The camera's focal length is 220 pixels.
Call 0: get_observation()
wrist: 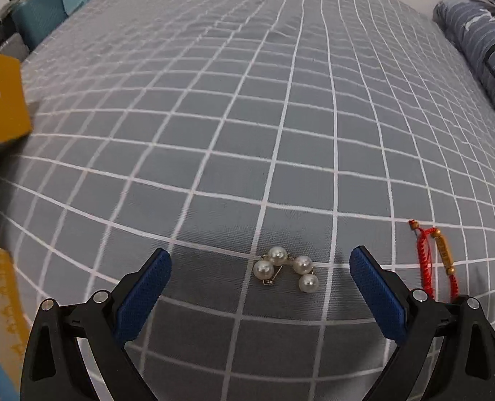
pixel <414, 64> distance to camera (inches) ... 11.4
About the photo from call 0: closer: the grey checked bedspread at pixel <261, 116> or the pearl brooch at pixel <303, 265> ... pearl brooch
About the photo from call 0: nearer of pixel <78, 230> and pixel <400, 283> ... pixel <400, 283>
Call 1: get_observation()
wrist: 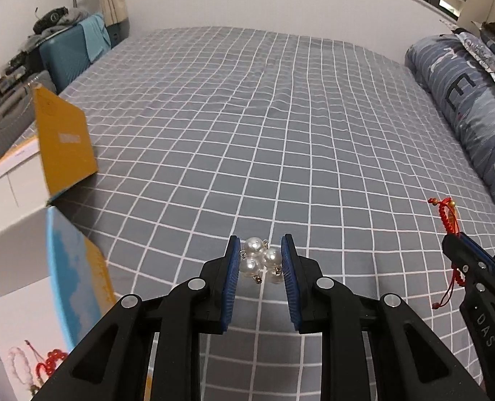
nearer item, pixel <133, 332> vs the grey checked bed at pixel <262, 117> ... pixel <133, 332>
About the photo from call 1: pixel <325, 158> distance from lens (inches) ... 15.1
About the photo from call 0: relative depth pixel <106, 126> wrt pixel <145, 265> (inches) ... 3.3
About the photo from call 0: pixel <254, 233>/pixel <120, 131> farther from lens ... pixel <120, 131>
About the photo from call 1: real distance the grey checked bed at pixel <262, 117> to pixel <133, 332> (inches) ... 18.3
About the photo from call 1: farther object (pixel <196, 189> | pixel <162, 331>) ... pixel <196, 189>
